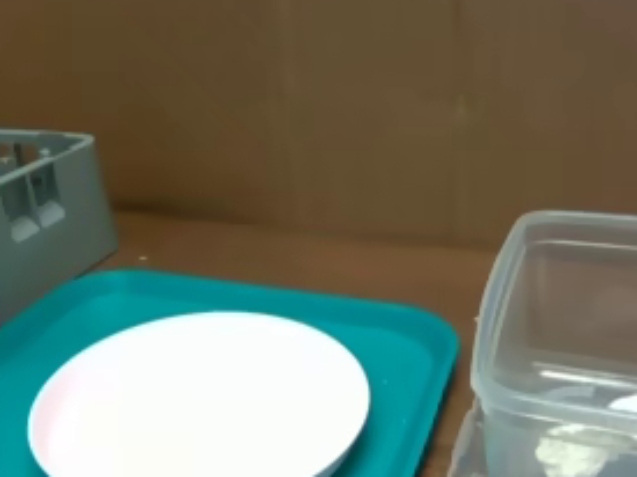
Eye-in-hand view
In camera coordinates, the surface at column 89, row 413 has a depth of 416 millimeters.
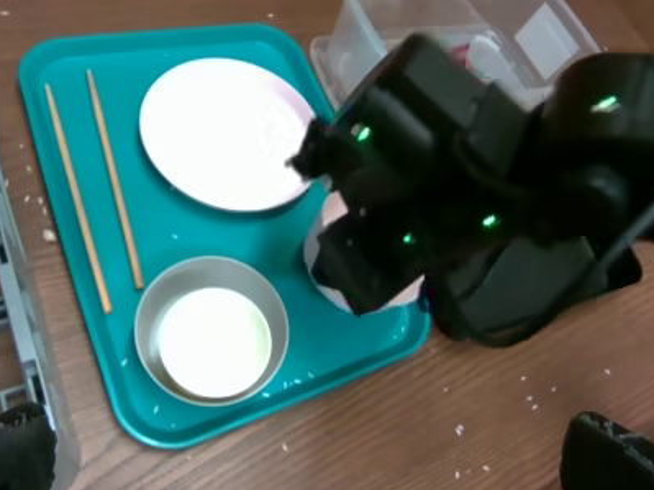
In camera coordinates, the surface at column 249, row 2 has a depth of 652 millimeters.
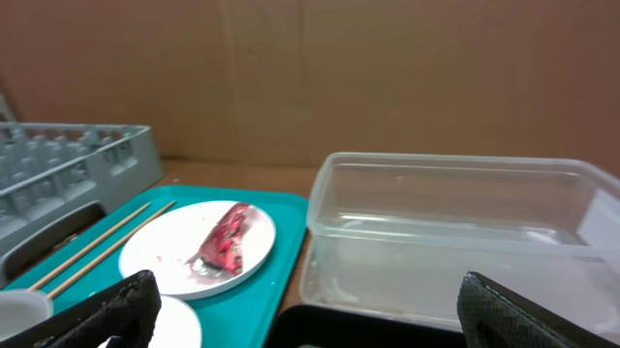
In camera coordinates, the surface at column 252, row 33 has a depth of 567 millimeters.
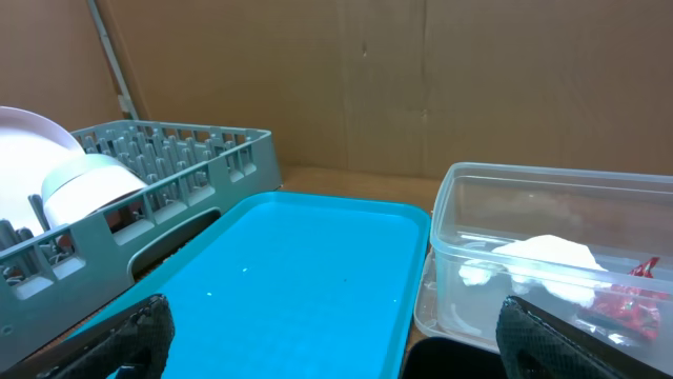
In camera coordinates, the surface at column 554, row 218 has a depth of 394 millimeters.
